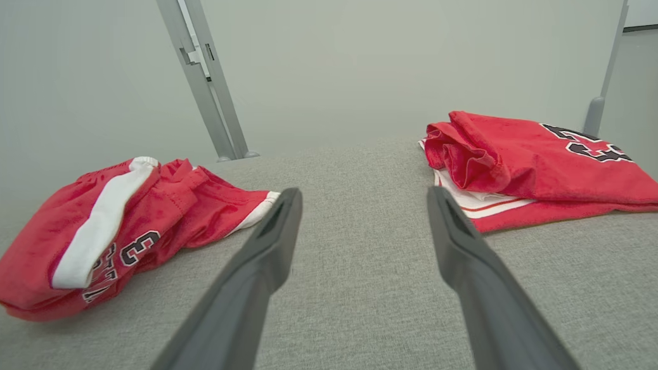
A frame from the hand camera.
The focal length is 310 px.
Next: depth of the surface at (329, 158) minus depth of the surface at (532, 275).
[A] 209 mm [B] 335 mm [C] 130 mm [D] 81 mm
Answer: A
